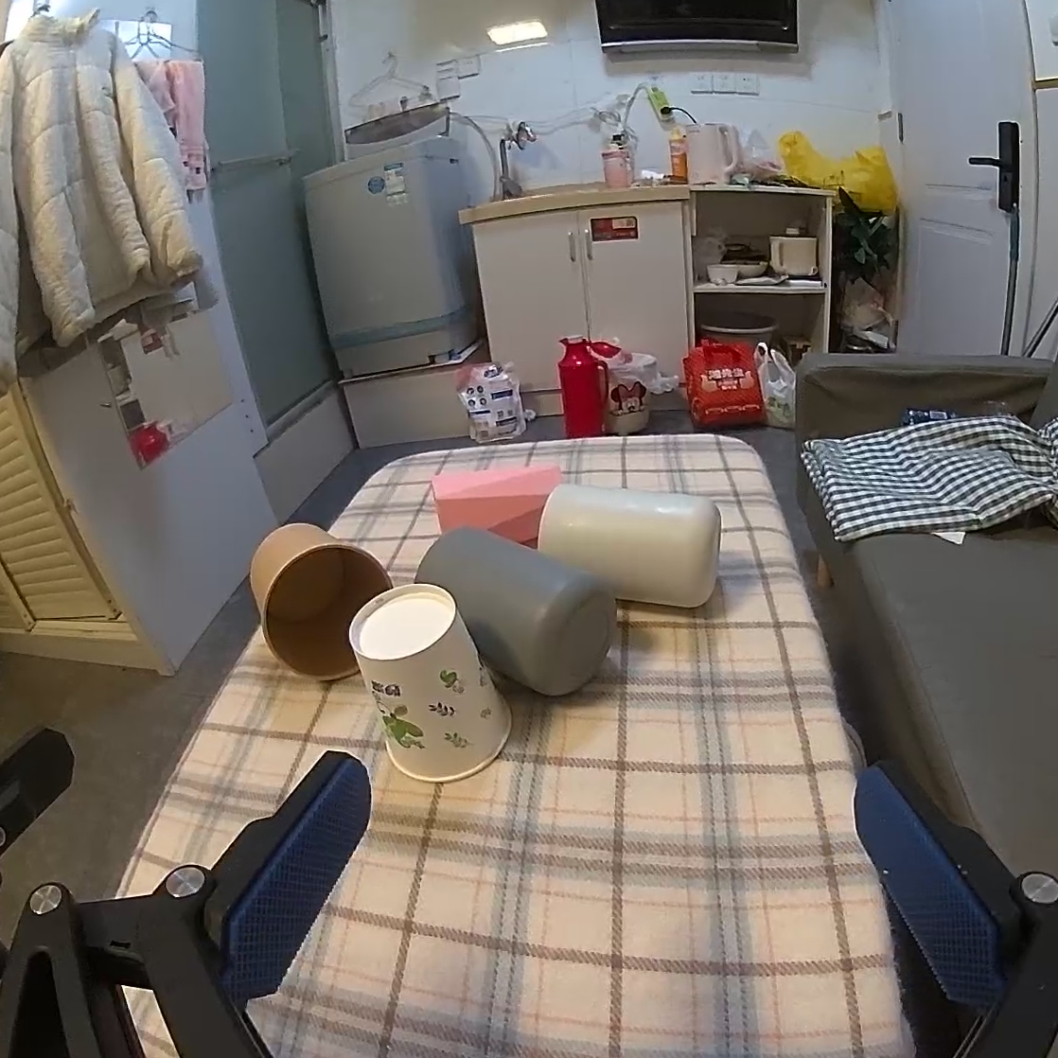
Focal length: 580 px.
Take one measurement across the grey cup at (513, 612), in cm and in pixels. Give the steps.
Physical size ≈ 11.9 cm
Edges: (417, 571), (607, 652)
Apparent size = √((607 − 417)² + (652 − 571)²) = 207 px
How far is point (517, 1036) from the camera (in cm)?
17.8
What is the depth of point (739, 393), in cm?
178.2
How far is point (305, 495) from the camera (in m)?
1.762
